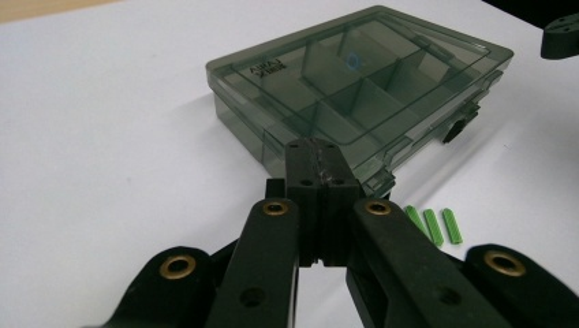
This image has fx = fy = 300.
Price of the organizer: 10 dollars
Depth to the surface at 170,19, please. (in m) 0.316 m
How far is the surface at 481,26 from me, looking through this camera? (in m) 0.405 m
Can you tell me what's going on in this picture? A black robotic gripper is positioned in front of a see-through grey compartment box and some small green pieces on a white surface.
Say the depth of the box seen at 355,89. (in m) 0.231 m
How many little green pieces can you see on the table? Three green pieces.
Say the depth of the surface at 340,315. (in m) 0.165 m
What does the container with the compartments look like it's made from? It seems to be made of translucent grey plastic.
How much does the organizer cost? The organizer costs 10 dollars.
